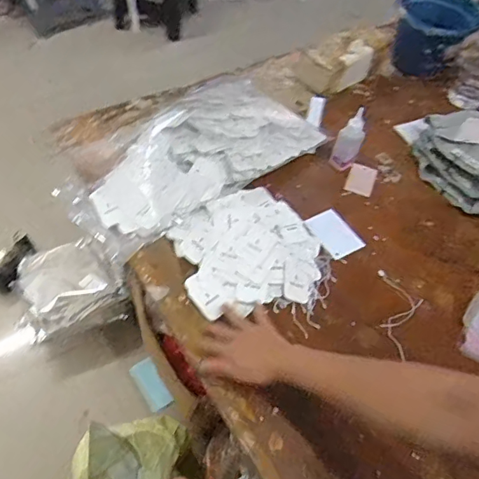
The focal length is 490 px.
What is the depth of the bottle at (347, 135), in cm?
95.8
